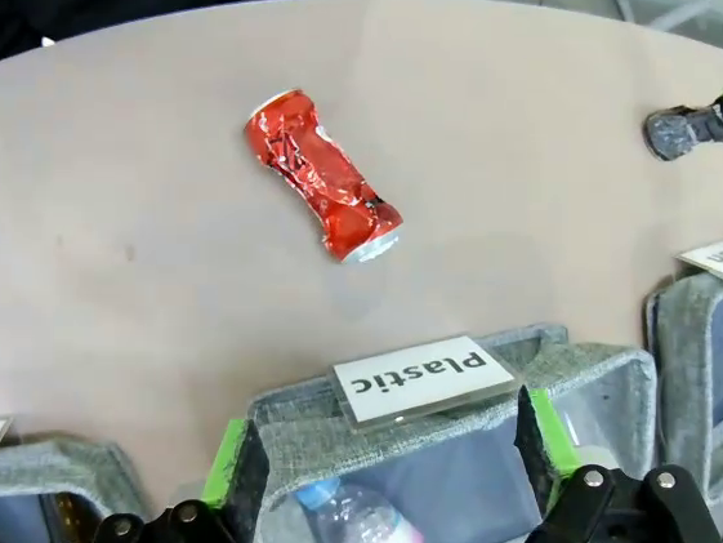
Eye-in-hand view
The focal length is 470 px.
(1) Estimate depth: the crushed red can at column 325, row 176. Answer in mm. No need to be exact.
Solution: About 303 millimeters
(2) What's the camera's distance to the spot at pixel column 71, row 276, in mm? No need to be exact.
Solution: About 294 millimeters
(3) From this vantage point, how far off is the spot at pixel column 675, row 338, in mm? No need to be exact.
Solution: About 364 millimeters
